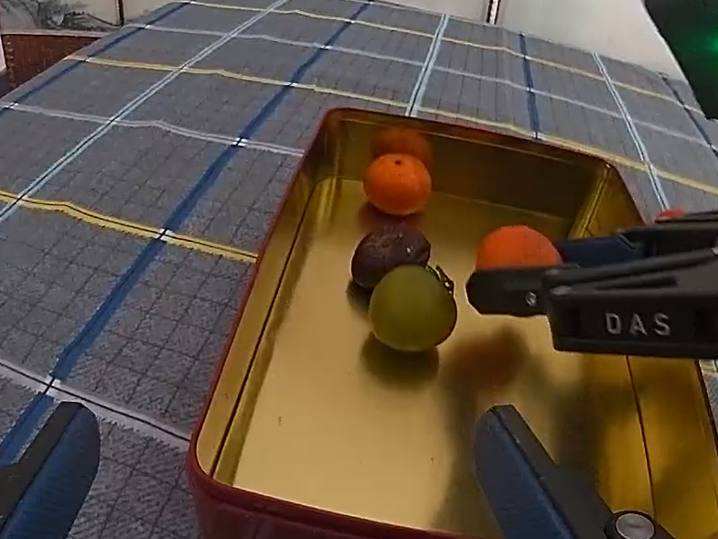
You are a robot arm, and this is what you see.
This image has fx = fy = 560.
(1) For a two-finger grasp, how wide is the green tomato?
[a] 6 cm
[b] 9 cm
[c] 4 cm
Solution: c
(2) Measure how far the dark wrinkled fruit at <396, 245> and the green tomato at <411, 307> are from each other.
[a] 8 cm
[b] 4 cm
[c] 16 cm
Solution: b
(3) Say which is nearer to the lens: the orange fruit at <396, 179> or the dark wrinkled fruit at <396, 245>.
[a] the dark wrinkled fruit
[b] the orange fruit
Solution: a
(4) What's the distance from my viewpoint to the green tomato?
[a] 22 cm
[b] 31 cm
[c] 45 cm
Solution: a
